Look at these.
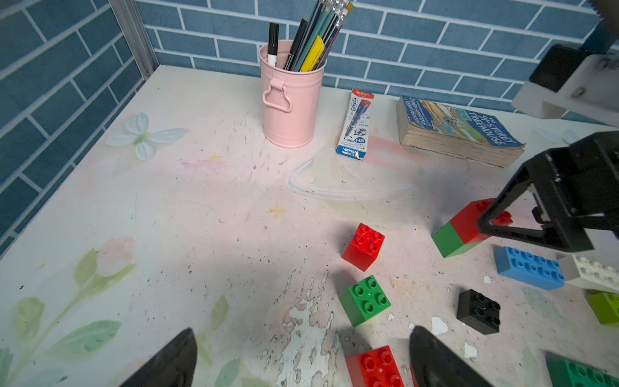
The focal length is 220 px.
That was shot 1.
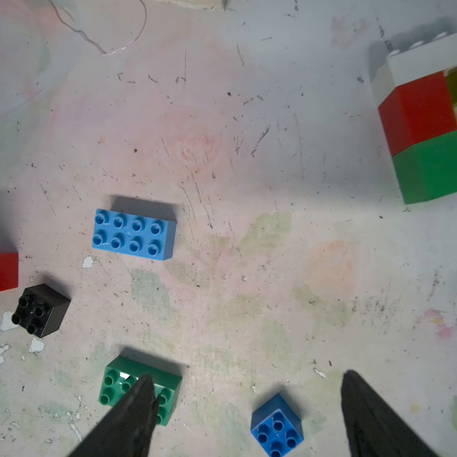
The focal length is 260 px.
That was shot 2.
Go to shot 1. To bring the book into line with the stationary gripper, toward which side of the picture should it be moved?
Left.
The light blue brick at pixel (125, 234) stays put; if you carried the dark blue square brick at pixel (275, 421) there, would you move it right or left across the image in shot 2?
Left.
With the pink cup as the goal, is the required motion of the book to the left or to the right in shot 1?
Left.
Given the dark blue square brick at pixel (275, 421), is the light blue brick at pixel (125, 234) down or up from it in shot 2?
Up.
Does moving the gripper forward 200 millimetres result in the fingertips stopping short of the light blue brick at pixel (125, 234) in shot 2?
No.
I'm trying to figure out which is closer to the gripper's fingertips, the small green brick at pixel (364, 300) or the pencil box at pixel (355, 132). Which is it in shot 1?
The small green brick.
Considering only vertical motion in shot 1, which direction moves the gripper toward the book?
Up.
